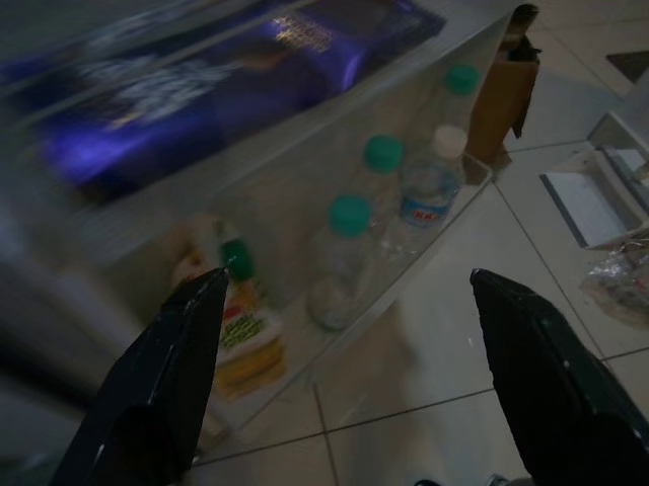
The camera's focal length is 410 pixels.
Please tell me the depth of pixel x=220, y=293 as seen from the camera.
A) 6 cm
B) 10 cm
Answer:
B) 10 cm
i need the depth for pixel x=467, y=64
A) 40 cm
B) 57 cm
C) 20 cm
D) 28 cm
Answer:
A) 40 cm
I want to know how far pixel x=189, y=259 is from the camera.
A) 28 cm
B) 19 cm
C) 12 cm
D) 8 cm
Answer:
A) 28 cm
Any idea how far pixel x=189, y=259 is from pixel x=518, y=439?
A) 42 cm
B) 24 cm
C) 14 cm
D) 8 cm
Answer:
B) 24 cm
